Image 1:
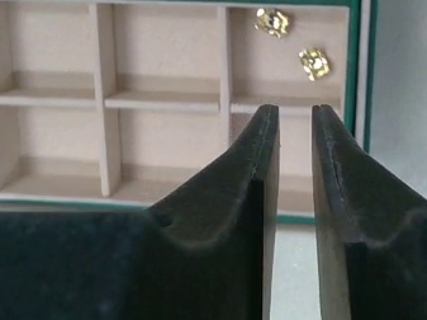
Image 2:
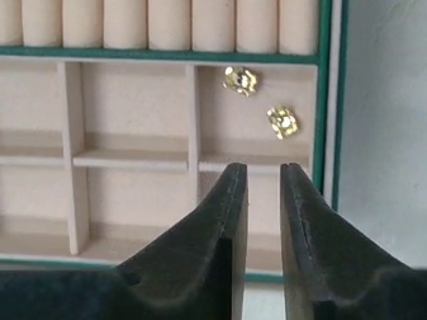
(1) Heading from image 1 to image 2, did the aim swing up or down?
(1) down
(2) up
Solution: 2
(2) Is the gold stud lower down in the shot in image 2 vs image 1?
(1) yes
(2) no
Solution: 1
